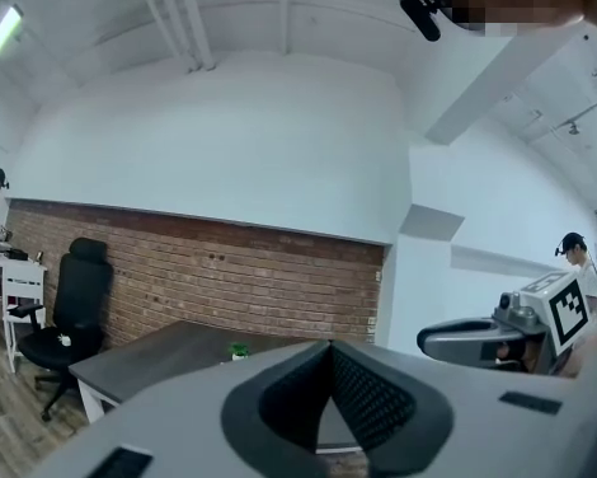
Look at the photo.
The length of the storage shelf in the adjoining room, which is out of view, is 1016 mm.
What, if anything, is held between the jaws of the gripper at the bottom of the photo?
The gripper at the bottom of the photo is not visibly holding anything.

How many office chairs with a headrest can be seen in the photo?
There is one office chair with a headrest.

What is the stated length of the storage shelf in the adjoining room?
1016 mm

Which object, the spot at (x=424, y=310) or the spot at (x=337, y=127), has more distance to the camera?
the spot at (x=337, y=127)

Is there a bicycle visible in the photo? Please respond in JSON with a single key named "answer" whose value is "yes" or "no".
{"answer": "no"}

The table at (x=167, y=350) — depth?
70.7 cm

